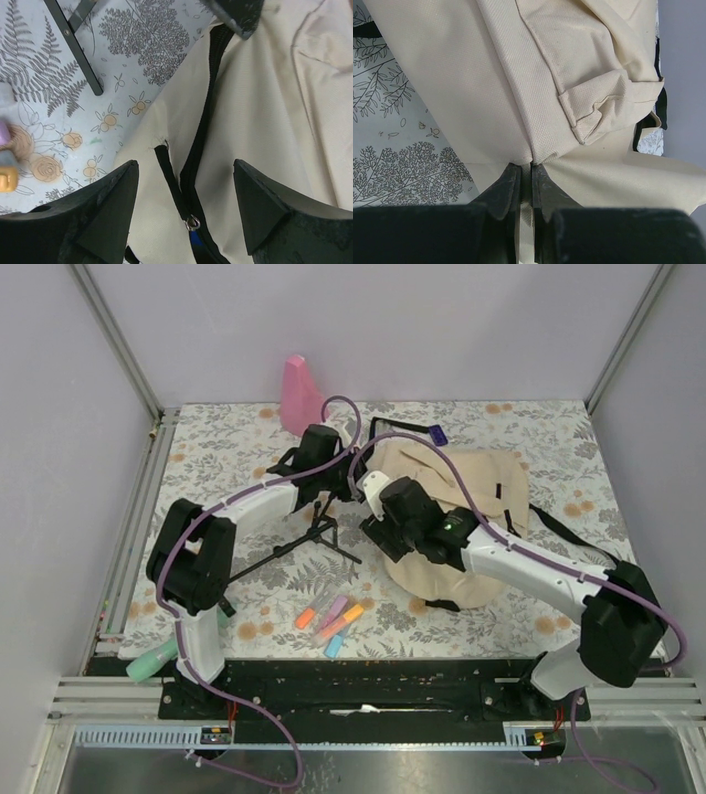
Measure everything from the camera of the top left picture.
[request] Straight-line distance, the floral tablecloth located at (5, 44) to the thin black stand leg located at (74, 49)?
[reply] Around 6.7 cm
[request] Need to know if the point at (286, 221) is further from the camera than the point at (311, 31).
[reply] No
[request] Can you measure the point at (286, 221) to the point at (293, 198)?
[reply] Around 1.7 cm
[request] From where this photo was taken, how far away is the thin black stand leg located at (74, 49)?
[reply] Around 22.7 cm
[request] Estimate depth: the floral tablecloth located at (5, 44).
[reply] Around 23.2 cm
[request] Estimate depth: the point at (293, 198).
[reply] Around 8.2 cm
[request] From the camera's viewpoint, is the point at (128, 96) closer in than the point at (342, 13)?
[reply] No
